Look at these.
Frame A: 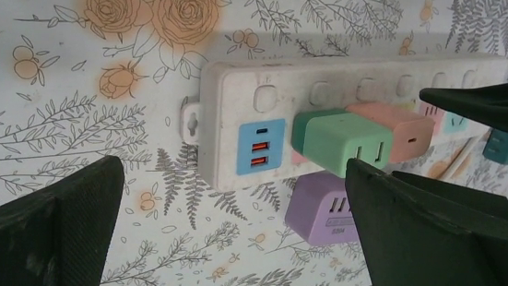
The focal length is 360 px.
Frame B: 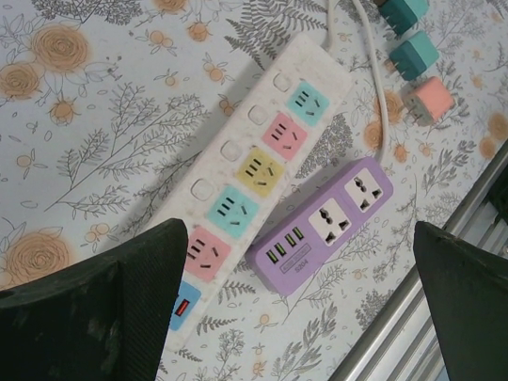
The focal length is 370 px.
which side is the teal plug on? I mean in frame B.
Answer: Right.
